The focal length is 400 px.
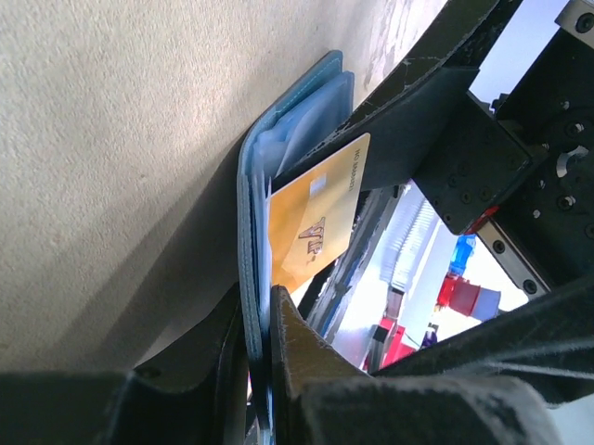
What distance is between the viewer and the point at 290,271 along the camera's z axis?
18.1 centimetres

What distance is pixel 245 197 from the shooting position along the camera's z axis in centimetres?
12.5

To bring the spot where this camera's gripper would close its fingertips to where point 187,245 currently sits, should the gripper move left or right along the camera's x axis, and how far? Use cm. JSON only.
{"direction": "left", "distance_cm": 2.2}

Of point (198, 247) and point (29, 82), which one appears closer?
point (29, 82)

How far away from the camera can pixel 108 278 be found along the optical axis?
10.1 centimetres

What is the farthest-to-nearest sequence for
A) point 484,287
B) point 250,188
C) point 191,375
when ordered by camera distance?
point 484,287
point 250,188
point 191,375

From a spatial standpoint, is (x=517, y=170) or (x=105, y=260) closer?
(x=105, y=260)

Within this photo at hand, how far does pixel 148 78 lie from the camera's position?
92 millimetres

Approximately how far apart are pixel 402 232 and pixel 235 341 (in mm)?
644

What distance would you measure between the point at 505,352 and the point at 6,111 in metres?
0.13

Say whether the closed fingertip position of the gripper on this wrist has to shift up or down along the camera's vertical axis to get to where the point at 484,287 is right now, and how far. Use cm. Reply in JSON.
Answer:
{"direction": "down", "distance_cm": 40.8}

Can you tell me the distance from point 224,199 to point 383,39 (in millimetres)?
177

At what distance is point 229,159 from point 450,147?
105 millimetres

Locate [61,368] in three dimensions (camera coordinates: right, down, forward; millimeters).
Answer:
(-59, 36, 96)

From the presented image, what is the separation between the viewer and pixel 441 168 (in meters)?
0.19

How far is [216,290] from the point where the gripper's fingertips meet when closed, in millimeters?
22

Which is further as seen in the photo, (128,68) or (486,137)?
(486,137)

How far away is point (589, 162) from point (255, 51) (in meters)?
0.12

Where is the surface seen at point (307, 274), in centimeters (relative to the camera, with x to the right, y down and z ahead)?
(0.5, 2.6, 19.6)

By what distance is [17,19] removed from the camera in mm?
63

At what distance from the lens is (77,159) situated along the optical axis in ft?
0.27

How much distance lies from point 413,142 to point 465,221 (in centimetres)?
4.3

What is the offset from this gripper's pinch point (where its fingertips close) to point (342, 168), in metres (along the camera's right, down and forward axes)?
(0.032, -0.047, 0.014)

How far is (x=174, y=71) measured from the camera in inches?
3.91

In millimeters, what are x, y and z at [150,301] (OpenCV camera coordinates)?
(-45, 24, 121)

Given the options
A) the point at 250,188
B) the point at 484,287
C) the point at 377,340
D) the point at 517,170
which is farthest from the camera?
the point at 484,287

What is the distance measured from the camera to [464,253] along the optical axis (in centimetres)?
295.8
